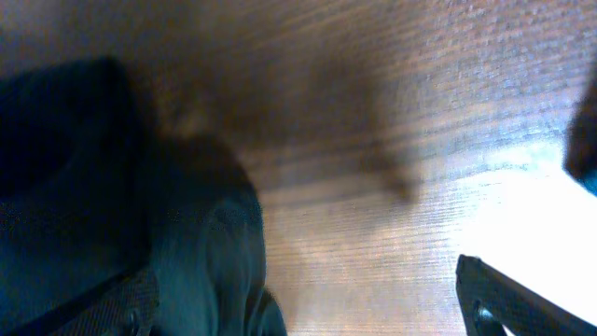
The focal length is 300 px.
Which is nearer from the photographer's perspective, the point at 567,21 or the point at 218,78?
the point at 567,21

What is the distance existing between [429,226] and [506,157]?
37 millimetres

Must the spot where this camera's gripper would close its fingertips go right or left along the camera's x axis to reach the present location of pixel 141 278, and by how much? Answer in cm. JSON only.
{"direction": "left", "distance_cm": 4.4}

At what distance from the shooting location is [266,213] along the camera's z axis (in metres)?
0.139

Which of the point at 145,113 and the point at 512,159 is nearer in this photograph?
the point at 512,159

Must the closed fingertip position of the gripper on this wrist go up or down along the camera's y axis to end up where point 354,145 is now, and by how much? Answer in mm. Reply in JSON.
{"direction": "up", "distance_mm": 43}

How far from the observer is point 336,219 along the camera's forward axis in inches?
5.12

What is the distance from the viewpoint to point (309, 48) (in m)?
0.112

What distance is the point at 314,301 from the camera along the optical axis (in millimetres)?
147

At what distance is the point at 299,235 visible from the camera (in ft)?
0.452

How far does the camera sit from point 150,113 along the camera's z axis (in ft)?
0.458

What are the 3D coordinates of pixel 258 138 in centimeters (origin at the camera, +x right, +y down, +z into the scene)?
(-1.6, -1.2, 12.8)

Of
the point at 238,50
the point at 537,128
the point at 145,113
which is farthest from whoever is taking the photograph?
the point at 145,113

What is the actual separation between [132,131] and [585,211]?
0.605 feet

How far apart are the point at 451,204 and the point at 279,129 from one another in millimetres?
73

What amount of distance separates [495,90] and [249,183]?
100 mm

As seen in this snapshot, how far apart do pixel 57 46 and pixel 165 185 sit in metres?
0.084

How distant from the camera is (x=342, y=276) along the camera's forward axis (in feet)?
0.452

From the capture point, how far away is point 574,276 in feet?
0.361

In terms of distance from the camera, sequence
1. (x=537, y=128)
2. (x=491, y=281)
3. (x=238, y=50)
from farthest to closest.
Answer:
(x=238, y=50), (x=537, y=128), (x=491, y=281)

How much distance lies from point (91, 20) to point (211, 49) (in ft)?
0.198

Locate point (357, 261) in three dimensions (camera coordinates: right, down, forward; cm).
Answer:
(2.7, 4.2, 13.3)

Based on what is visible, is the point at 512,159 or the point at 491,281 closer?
the point at 491,281

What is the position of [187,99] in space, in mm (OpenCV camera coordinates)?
(-47, -30, 132)

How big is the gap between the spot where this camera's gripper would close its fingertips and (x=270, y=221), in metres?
0.047

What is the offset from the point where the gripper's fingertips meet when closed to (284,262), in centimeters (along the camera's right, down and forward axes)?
(-0.5, 1.1, 5.0)

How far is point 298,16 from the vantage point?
0.358 ft
